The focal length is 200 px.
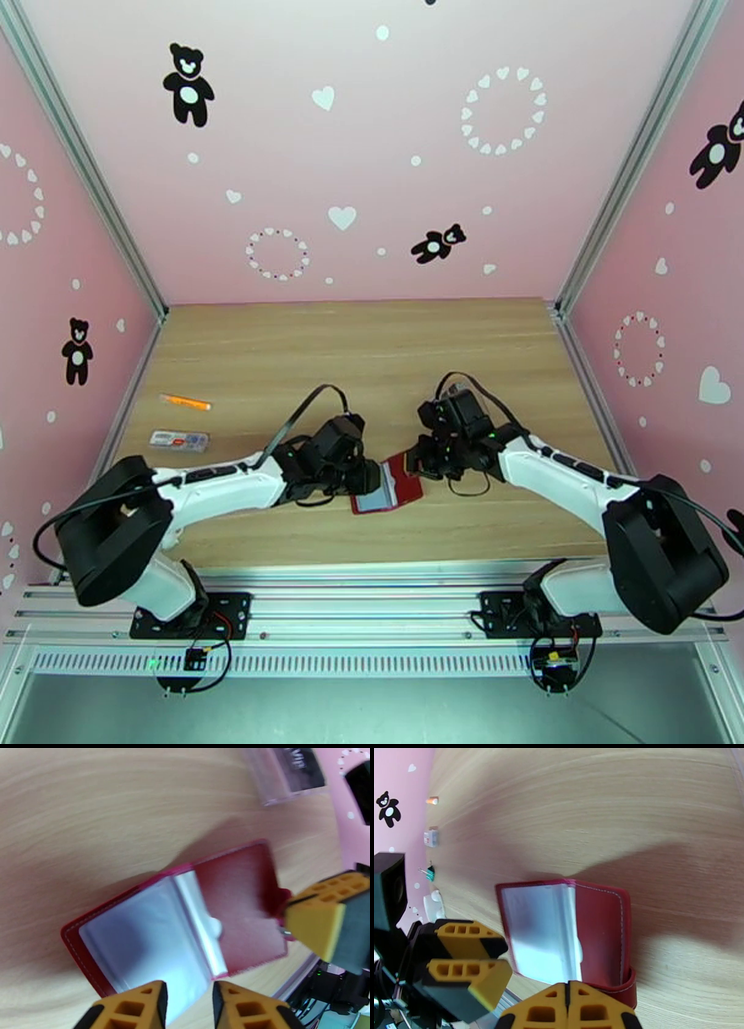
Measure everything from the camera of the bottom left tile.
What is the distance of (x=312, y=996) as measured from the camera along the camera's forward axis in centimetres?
28.2

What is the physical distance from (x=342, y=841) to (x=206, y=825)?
0.527m

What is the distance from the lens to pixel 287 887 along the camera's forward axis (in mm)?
218

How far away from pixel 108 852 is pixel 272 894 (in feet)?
0.382

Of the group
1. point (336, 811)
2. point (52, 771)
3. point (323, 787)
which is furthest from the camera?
point (336, 811)

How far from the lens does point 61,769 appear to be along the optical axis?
8.8 cm

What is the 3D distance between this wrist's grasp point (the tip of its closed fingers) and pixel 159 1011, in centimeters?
2.2

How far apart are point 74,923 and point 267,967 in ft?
0.695

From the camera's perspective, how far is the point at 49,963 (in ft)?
0.312

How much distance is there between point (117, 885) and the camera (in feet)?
0.389

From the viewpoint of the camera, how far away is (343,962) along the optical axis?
0.253ft

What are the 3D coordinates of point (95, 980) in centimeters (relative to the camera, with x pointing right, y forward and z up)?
(-5.2, 9.3, -5.0)

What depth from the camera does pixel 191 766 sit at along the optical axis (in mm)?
139

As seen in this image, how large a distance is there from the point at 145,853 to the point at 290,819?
0.204 metres

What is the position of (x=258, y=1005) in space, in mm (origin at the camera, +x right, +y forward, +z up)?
(30, 66, -47)

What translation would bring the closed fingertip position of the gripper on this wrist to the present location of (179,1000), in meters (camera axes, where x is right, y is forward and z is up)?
(-0.008, 0.038, -0.032)

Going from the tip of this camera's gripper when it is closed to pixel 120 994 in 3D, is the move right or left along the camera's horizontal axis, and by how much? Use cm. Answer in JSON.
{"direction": "left", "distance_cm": 3.1}

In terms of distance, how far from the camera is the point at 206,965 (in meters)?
0.143

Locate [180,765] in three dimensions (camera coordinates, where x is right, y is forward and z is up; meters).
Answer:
(-0.005, 0.134, 0.105)

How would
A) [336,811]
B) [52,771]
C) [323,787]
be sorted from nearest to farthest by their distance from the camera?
[52,771] < [323,787] < [336,811]

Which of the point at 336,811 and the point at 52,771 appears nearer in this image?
the point at 52,771

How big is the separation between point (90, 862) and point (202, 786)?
0.355ft

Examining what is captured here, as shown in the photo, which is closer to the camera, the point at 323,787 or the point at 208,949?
the point at 208,949

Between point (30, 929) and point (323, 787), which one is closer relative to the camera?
point (30, 929)

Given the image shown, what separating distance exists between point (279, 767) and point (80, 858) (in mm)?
226

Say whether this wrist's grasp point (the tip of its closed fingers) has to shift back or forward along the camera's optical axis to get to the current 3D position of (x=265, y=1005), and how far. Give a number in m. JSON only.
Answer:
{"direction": "back", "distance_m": 0.027}

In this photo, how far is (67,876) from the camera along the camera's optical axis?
0.102 m
